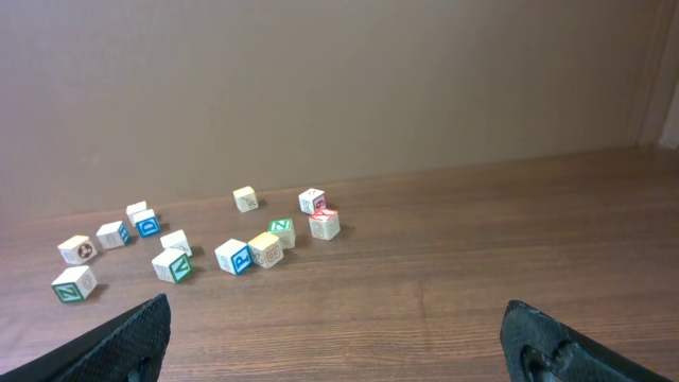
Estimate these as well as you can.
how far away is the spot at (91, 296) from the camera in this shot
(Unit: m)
It's roughly 0.426 m from the lens.
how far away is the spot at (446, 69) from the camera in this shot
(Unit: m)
It's roughly 0.553 m from the lens.
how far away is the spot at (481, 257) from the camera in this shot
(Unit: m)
It's roughly 0.392 m from the lens.
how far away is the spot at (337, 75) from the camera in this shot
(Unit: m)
It's roughly 0.561 m from the lens.
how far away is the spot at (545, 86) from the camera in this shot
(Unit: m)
It's roughly 0.562 m from the lens.
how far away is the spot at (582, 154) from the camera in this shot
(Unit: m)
It's roughly 0.600 m from the lens.
